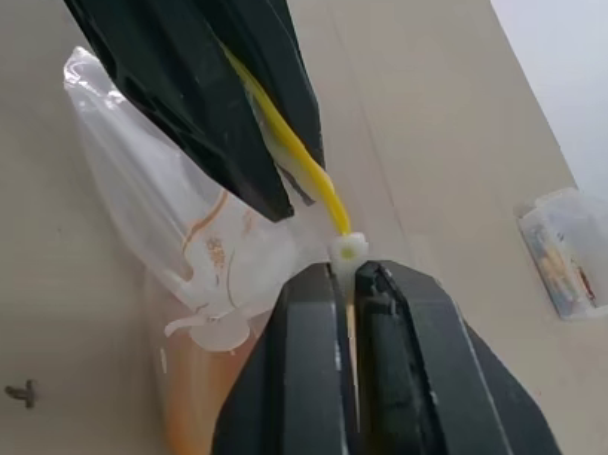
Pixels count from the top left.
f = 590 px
how far away is the surface at x=143, y=76 from the camera in this shot
Use inches. Format: JSON
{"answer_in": 4.3}
Is the surface at x=336, y=341 nearer the camera than the surface at x=34, y=143, or is it the reverse? Format: JSON
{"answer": "surface at x=336, y=341"}
From where this photo was taken, how far away is the surface at x=580, y=353? Use inches. Format: JSON
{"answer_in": 17.0}
please estimate depth for the surface at x=17, y=433
Use inches. Format: JSON
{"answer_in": 5.5}
What's the camera's distance to the surface at x=198, y=150? Use inches. Format: JSON
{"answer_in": 4.7}
distance the surface at x=336, y=341 and the surface at x=471, y=259
Use inches. Format: JSON
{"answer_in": 12.7}
